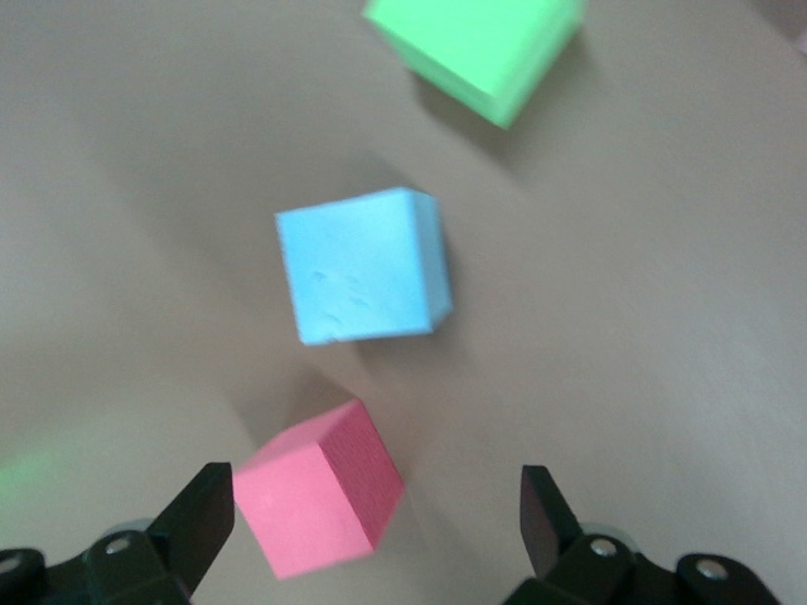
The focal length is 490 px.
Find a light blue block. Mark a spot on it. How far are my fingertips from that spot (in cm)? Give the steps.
Where the fingertips would meet: at (376, 492), depth ≈ 16.4 cm
Light blue block: at (362, 257), depth ≈ 20.7 cm
Forward = object depth − fingertip depth = 20.7 − 16.4 = 4.3 cm
Right of the fingertips ≈ -0.9 cm
Down from the fingertips ≈ -8.3 cm
Total distance = √(forward² + right² + down²) = √(4.3² + (-0.9)² + (-8.3)²) = 9.4 cm
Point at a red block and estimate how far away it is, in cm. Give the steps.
Location: (320, 490)
Edge pixels: (252, 530), (390, 460)
Size in pixels = √((390 − 252)² + (530 − 460)²) = 155 px
Physical size ≈ 8.1 cm
Distance = focal length × physical size ÷ size in pixels = 490 × 8.1 ÷ 155 = 25.6 cm
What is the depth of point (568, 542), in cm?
11.2
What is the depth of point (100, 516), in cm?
35.0
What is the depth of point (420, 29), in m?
0.186
